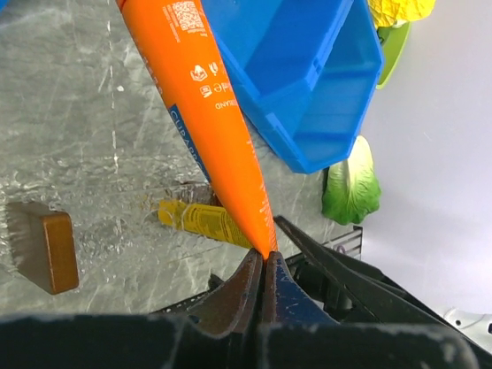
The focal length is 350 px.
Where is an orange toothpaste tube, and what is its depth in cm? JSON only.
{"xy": [172, 34], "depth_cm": 11.7}
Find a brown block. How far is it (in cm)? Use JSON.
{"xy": [42, 243], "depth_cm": 24.2}
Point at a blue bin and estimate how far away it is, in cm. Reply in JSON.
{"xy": [303, 59], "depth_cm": 42.4}
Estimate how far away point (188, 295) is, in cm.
46.2
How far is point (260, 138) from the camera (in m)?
0.529
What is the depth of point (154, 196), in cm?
39.6
